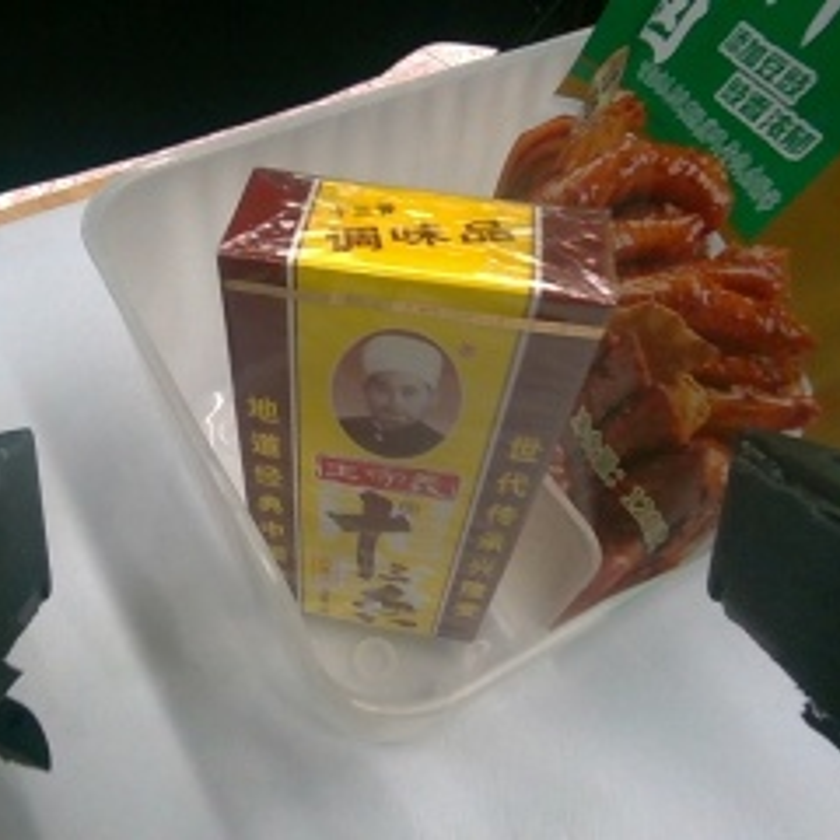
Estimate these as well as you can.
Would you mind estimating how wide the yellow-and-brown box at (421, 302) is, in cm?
5.7 cm

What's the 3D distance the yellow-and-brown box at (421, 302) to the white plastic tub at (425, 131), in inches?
5.6 in

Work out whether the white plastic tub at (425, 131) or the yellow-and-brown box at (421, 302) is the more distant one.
The white plastic tub

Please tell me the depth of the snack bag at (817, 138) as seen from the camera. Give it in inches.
5.9 in

